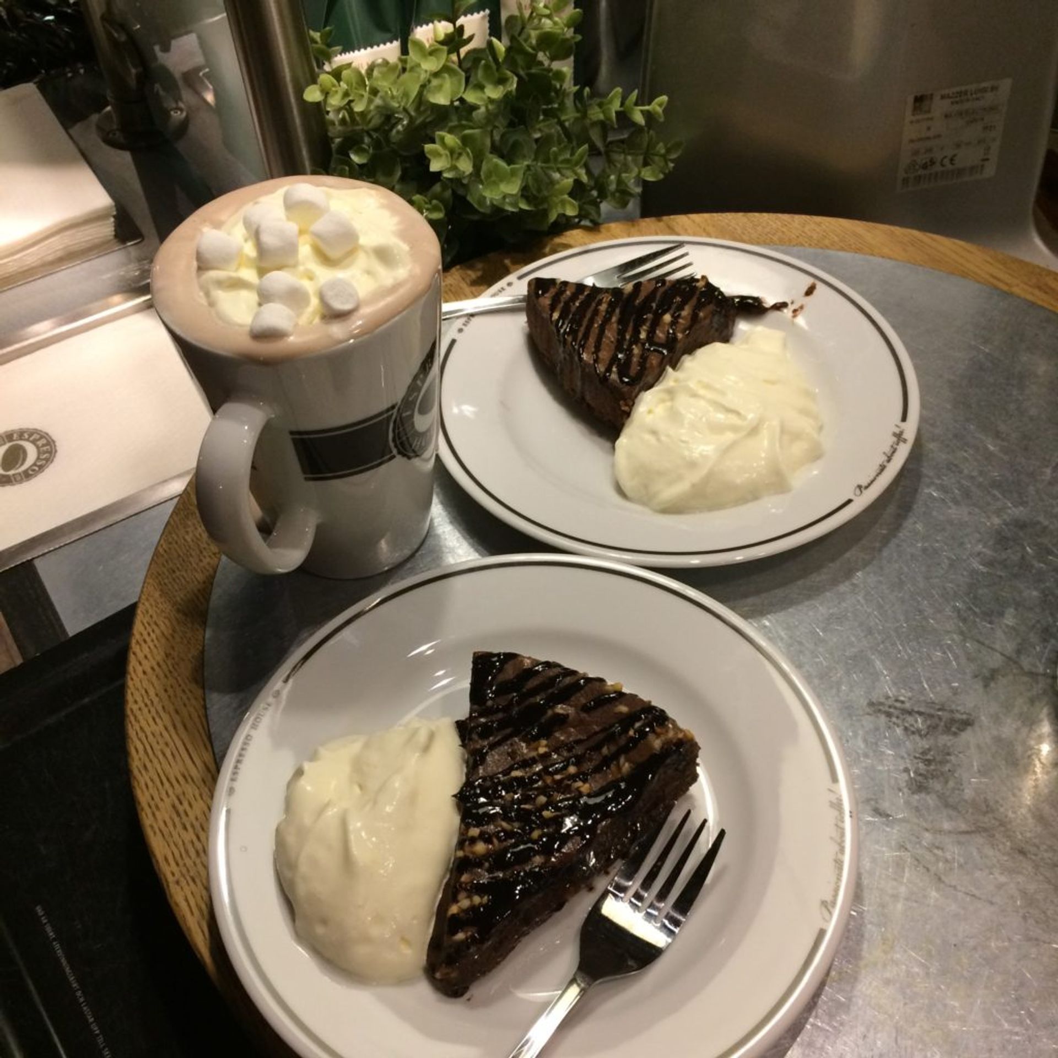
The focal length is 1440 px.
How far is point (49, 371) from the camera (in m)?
0.770
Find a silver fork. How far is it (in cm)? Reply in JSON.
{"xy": [606, 276], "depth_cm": 65.8}
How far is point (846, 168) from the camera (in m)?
0.737
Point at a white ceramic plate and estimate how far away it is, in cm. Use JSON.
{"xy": [576, 454], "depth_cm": 59.6}
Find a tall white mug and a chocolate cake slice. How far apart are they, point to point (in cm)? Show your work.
Tall white mug: pixel (310, 380), depth ≈ 46.0 cm
Chocolate cake slice: pixel (547, 802), depth ≈ 46.3 cm
Difference across the image ≈ 15.5 cm
Depth difference = 46.3 − 46.0 = 0.3 cm
Distance = √(difference across the image² + depth difference²) = √(15.5² + 0.3²) = 15.5 cm
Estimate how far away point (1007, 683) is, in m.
0.513
